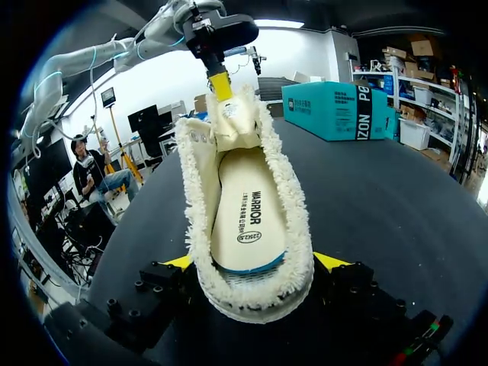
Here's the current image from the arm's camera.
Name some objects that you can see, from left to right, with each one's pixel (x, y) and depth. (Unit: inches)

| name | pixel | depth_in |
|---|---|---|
| yellow tripod | [130, 165] | 84.7 |
| black computer monitor | [149, 114] | 77.4 |
| black computer monitor | [165, 119] | 90.3 |
| brown cardboard box | [200, 102] | 57.7 |
| teal cardboard box | [330, 110] | 11.7 |

